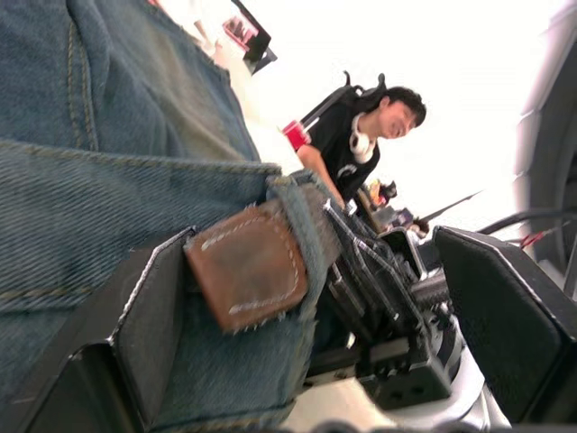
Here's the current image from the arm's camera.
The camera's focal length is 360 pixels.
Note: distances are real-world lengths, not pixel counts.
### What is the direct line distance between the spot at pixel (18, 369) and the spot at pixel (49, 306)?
1.4 centimetres

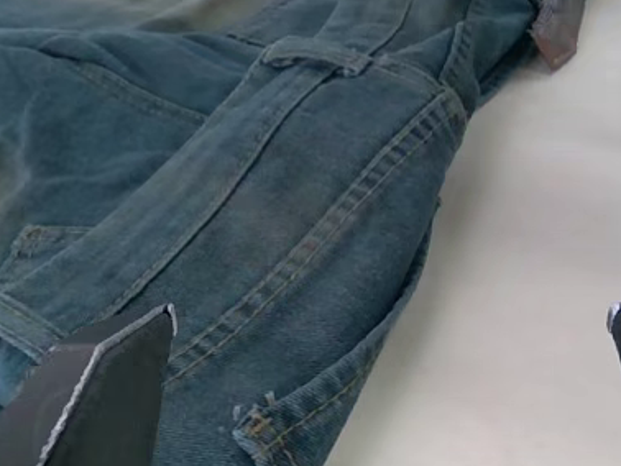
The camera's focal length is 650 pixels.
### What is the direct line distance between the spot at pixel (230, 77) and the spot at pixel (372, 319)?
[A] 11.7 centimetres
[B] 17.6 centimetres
[B]

